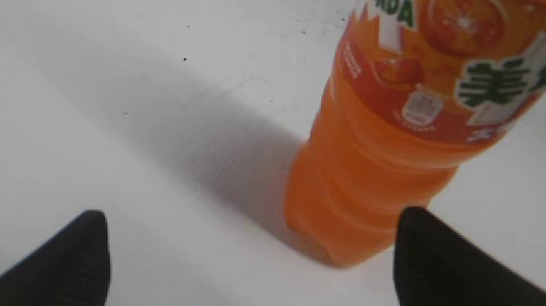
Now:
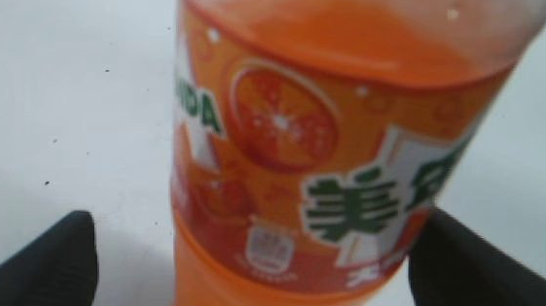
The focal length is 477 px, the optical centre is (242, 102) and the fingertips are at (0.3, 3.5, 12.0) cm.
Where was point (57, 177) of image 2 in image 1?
[193, 56]
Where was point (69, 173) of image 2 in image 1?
[201, 55]
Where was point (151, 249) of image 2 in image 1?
[266, 120]
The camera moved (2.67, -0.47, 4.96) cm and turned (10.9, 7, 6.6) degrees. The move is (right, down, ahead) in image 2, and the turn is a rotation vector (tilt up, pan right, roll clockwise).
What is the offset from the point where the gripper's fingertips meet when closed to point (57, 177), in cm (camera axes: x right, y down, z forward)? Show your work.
In image 1: (193, 56)
Lens distortion: small
Without the rotation = (193, 56) rotated by (-10.9, -7, -6.6) degrees = (133, 156)
Shift in x = 133 − 57 = 76 px
Pixels from centre = 133 − 242 = -109 px
Depth = (focal length × move right − pixels from centre × move ahead) / shift = (477 × 2.67 − (-109) × 4.96) / 76 = (1273.59 − (-540.64)) / 76 = 1814.23 / 76 = 23.9 cm
Right of the camera = (x − centre x) × depth / focal length = (57 − 242) × 23.9 / 477 = -9.3 cm
Down from the camera = (y − centre y) × depth / focal length = (177 − 102) × 23.9 / 477 = 3.8 cm
From the fingertips = (right, down, depth) − fingertips = (-9.3, 3.8, 23.9) − (0.3, 3.5, 12.0) = (-9.6, 0.3, 11.9) cm
Between the fingers? no
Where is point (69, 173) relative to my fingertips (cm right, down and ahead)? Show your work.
In image 1: (201, 55)
Lens distortion: small
Without the rotation = (201, 55) rotated by (-10.9, -7, -6.6) degrees = (141, 154)
Shift in x = 141 − 69 = 72 px
Pixels from centre = 141 − 242 = -101 px
Depth = (focal length × move right − pixels from centre × move ahead) / shift = (477 × 2.67 − (-101) × 4.96) / 72 = (1273.59 − (-500.96)) / 72 = 1774.55 / 72 = 24.6 cm
Right of the camera = (x − centre x) × depth / focal length = (69 − 242) × 24.6 / 477 = -8.9 cm
Down from the camera = (y − centre y) × depth / focal length = (173 − 102) × 24.6 / 477 = 3.7 cm
From the fingertips = (right, down, depth) − fingertips = (-8.9, 3.7, 24.6) − (0.3, 3.5, 12.0) = (-9.2, 0.2, 12.6) cm
Between the fingers? no
